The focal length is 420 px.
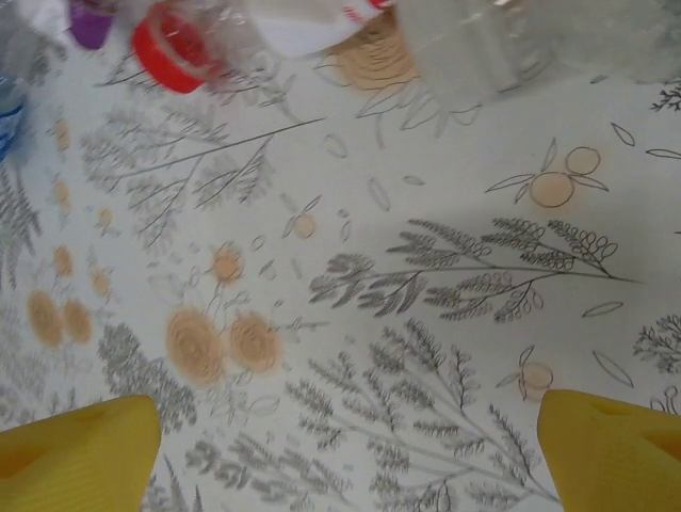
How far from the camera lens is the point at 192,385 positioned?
22.1cm

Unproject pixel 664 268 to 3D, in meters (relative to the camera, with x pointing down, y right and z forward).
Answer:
(0.003, 0.089, 0.113)

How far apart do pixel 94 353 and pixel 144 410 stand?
8.34 inches

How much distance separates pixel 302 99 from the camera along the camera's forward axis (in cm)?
15.7

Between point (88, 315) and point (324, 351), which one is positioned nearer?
point (324, 351)

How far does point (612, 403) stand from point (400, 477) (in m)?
0.110

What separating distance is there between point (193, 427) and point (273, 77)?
0.185m

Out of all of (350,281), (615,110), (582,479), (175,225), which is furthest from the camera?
(175,225)

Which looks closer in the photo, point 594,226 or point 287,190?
point 594,226

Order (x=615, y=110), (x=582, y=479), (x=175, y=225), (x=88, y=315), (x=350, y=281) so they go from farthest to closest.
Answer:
1. (x=88, y=315)
2. (x=175, y=225)
3. (x=350, y=281)
4. (x=615, y=110)
5. (x=582, y=479)

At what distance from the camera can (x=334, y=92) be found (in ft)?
0.492

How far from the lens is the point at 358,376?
0.168m

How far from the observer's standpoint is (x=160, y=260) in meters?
0.214

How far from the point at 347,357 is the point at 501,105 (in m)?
0.108

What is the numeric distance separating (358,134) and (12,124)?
216 millimetres

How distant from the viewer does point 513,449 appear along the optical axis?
5.63 inches

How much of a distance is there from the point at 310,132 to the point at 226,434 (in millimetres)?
158

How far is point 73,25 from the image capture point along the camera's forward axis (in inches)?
6.45

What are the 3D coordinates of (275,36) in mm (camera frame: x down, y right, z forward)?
(-68, -20, 129)

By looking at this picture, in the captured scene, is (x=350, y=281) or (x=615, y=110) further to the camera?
(x=350, y=281)

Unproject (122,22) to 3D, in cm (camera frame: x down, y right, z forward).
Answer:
(-11.0, -10.3, 19.5)

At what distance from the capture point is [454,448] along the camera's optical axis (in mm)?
154

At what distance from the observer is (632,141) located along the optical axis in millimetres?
111
